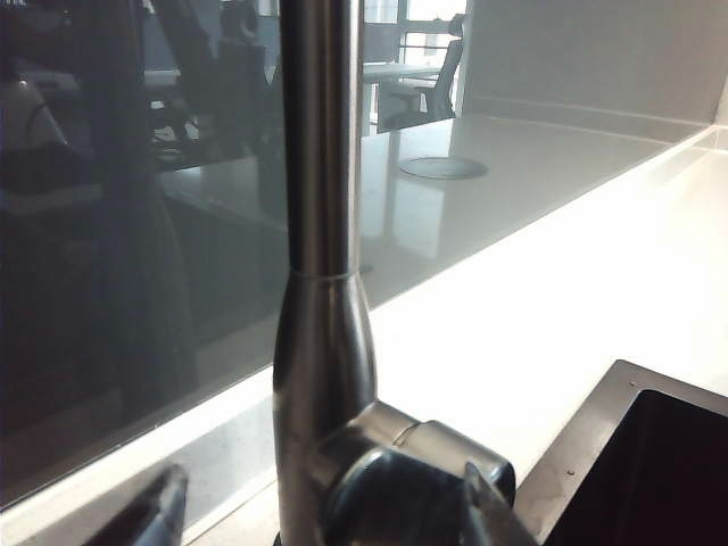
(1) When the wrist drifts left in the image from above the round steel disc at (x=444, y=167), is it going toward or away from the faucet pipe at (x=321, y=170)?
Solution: toward
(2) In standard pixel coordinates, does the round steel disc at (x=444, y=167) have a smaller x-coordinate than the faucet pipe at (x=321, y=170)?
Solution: no
